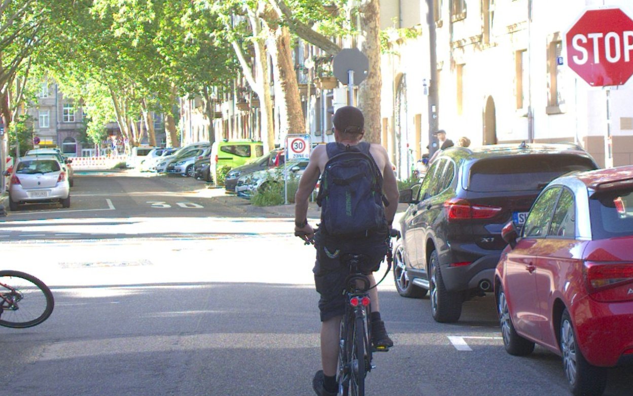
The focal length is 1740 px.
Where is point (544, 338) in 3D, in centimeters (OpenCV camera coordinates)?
(165, 101, 1258)

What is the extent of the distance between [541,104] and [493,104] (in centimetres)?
449

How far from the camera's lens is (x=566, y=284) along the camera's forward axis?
11.5m

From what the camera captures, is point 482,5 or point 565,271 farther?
point 482,5

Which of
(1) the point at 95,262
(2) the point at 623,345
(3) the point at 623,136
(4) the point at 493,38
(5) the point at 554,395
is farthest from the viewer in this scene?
(4) the point at 493,38

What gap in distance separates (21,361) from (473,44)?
138ft

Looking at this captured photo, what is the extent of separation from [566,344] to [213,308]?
19.6ft

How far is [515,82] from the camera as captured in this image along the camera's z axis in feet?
162

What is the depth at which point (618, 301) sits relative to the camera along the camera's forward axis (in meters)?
10.7

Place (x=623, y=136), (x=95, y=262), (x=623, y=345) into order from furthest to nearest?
(x=623, y=136) → (x=95, y=262) → (x=623, y=345)

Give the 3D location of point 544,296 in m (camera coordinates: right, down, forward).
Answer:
(1.59, 0.68, 12.19)

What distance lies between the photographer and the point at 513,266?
13.4m

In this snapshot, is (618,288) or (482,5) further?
(482,5)

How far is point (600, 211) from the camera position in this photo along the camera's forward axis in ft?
37.1

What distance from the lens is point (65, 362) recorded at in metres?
13.1

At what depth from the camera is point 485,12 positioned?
52948 mm

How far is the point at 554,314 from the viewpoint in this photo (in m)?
11.9

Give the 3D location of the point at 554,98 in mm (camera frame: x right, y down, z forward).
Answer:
(6229, -2587, 45555)

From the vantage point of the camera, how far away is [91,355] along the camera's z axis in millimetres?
13551

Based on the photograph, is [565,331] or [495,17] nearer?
[565,331]

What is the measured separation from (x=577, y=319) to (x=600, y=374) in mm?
507

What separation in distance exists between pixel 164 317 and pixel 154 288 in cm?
372

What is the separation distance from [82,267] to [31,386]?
12407mm
